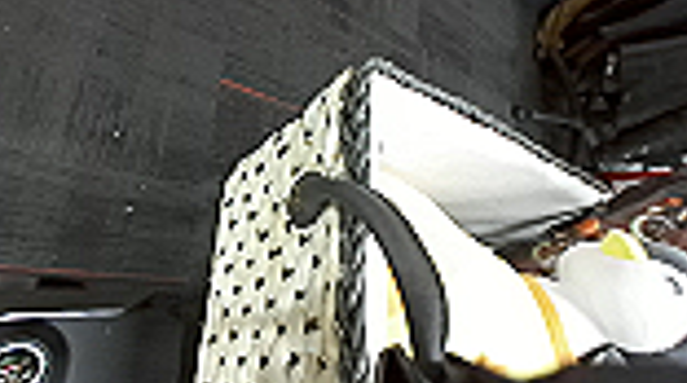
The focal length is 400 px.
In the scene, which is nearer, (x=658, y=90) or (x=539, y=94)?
(x=658, y=90)

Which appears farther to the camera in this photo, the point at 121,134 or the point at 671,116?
the point at 671,116

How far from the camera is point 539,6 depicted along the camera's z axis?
6.244 feet

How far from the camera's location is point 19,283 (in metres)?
0.62

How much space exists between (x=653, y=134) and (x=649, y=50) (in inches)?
11.83

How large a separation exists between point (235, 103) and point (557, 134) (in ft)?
5.32

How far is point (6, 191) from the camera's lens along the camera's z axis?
624 mm

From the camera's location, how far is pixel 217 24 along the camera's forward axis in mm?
891

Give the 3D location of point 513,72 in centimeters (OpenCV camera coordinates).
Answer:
(73.4, -51.4, 171.7)

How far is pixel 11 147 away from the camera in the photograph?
634 mm

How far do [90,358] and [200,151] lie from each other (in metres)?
0.47

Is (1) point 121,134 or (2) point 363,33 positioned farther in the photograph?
(2) point 363,33

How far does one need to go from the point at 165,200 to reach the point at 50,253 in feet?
0.67

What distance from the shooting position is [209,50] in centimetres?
87.1

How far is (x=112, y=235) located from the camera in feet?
2.33

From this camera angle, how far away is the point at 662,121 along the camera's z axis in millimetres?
1309

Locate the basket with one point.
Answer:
[284, 275]

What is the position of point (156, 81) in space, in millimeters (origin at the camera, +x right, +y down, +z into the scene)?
(-377, -222, 791)

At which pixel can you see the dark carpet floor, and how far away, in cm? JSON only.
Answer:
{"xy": [107, 112], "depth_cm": 73.1}
